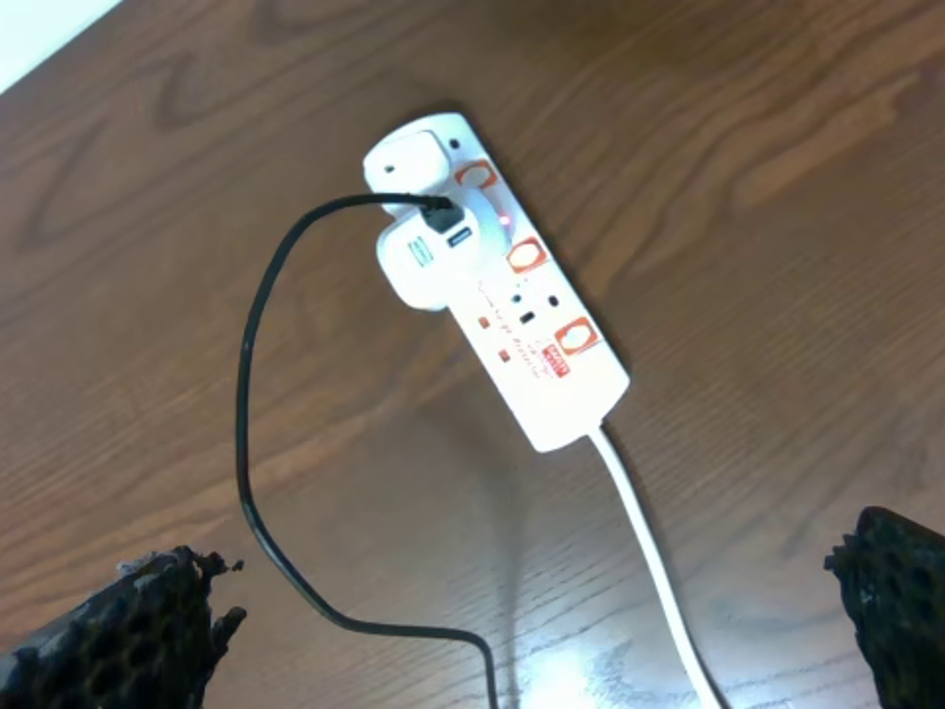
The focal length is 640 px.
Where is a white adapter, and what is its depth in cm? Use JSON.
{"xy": [465, 258], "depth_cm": 33.4}
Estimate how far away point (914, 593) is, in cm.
7.8
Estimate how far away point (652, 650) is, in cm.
36.0
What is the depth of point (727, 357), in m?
0.360
